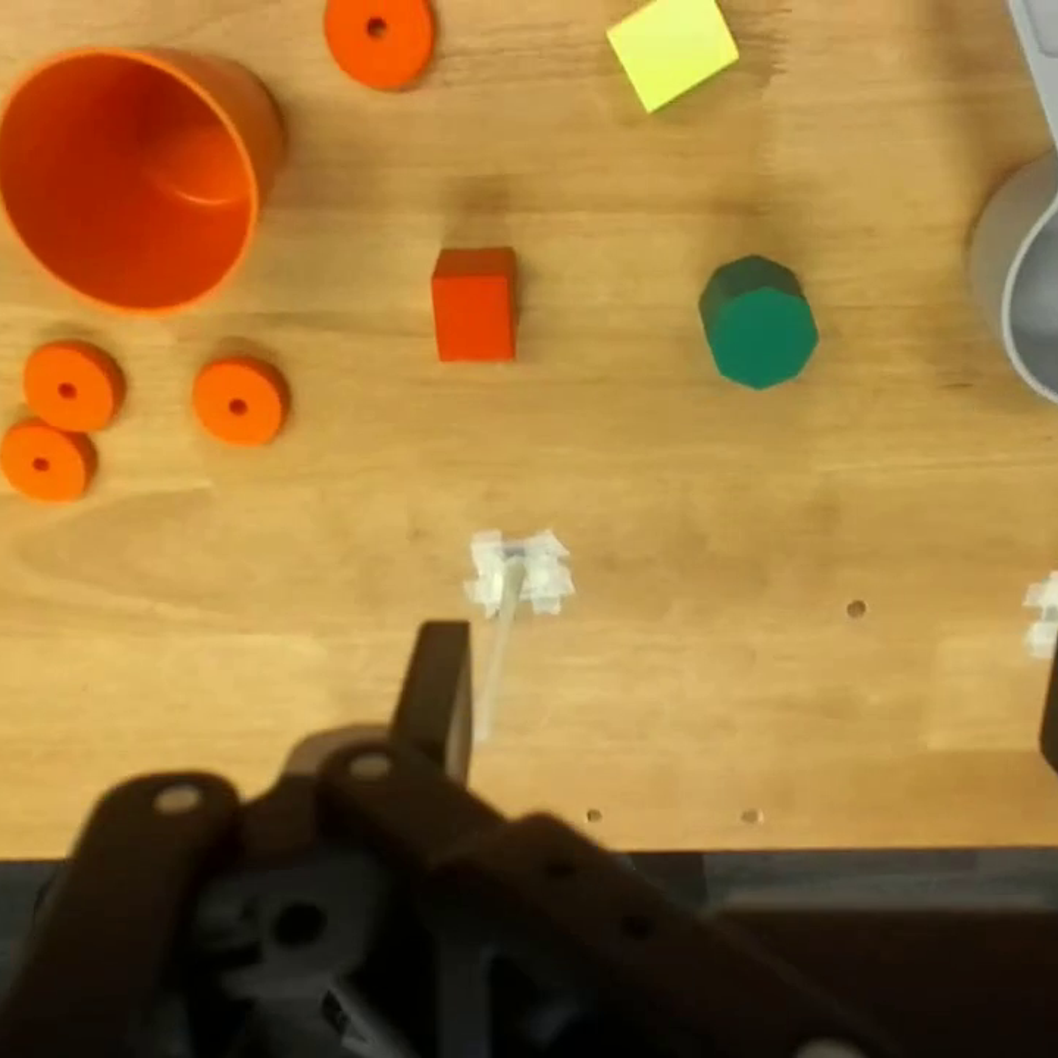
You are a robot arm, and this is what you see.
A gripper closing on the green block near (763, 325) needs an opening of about 4cm.
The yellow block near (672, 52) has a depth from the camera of 35cm.
